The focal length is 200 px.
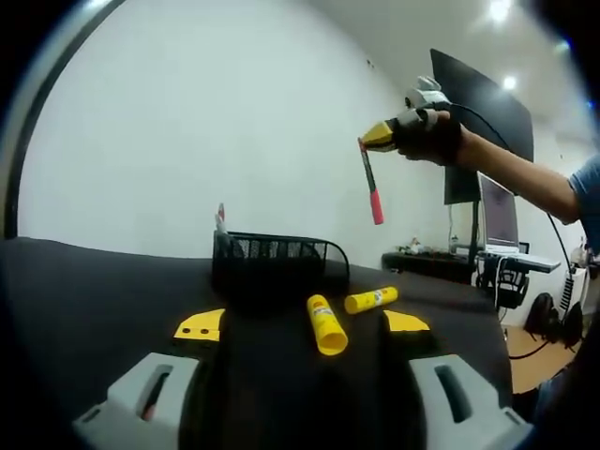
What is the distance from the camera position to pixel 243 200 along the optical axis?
2.070 feet

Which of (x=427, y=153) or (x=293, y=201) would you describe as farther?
(x=293, y=201)

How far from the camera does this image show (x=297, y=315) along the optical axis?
0.845ft

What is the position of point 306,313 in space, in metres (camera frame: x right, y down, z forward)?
(0.004, 0.129, 0.268)

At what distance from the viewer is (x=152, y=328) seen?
140 millimetres

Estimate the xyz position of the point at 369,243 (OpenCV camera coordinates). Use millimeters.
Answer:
(419, 119, 1200)

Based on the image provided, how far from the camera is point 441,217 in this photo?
212.1 cm

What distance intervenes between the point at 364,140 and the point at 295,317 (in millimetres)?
271

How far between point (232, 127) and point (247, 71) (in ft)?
0.84

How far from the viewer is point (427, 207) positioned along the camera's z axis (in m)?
1.94

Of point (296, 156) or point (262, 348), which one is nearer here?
point (262, 348)

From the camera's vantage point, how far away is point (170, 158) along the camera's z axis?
0.45 metres

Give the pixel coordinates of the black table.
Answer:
[85,300]

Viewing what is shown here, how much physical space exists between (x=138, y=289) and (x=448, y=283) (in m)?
0.74

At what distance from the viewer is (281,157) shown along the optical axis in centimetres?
72.3

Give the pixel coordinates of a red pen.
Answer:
[371,184]

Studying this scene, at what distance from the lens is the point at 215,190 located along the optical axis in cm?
55.9

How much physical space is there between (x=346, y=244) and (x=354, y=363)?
894mm
